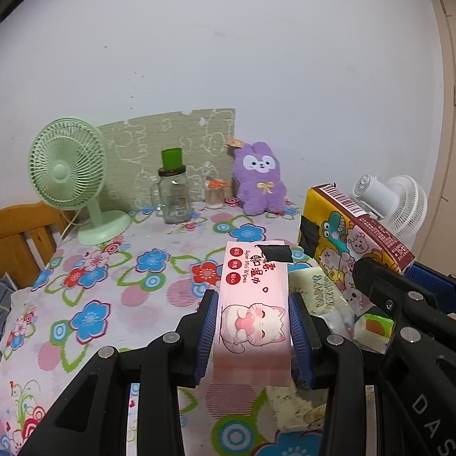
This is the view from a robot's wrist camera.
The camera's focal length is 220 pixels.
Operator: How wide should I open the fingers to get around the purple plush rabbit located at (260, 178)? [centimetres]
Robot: 13.0
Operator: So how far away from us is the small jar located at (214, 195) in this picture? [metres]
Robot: 0.601
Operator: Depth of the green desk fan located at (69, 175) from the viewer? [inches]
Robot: 12.9
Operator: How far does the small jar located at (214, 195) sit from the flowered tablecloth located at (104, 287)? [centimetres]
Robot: 37.7
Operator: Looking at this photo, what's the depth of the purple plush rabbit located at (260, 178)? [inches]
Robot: 22.3
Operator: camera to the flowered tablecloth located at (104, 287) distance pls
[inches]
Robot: 13.4
